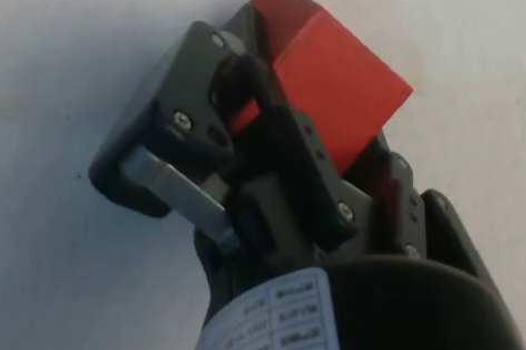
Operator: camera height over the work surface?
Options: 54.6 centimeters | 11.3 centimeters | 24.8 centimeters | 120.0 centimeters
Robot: 24.8 centimeters
